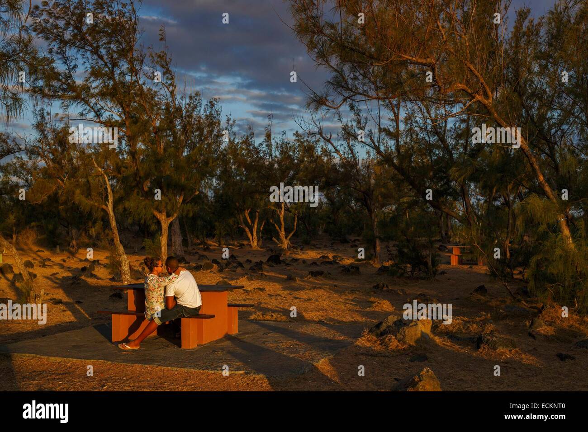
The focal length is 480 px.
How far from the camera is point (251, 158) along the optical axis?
94.6 feet

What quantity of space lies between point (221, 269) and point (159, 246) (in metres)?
2.41

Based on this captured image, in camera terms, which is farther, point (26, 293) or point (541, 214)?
point (26, 293)

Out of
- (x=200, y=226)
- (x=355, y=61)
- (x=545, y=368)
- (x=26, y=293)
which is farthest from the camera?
(x=200, y=226)

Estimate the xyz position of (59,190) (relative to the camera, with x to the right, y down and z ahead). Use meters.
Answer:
(-9.47, -1.01, 19.53)

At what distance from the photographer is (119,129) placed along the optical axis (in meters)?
14.3

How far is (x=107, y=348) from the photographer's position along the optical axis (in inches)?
260

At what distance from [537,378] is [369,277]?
1074 centimetres

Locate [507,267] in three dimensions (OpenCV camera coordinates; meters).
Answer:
(4.56, 1.11, 10.34)

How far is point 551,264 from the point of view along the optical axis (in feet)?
25.7

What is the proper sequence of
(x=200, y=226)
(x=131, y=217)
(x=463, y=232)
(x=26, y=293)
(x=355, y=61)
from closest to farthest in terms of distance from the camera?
(x=355, y=61) < (x=463, y=232) < (x=26, y=293) < (x=131, y=217) < (x=200, y=226)

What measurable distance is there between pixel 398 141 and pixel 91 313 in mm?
9185

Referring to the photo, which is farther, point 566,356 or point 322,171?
point 322,171

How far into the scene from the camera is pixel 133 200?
51.5 ft

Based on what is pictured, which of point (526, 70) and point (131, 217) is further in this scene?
point (131, 217)

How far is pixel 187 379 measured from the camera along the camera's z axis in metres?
5.21

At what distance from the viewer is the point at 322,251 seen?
28.9 m

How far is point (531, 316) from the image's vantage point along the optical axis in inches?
356

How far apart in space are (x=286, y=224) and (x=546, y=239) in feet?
120

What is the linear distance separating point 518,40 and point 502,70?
83.0 inches

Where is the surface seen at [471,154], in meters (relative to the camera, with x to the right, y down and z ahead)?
(4.69, -1.63, 12.75)

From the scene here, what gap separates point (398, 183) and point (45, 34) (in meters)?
11.3

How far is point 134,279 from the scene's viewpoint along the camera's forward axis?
50.5ft
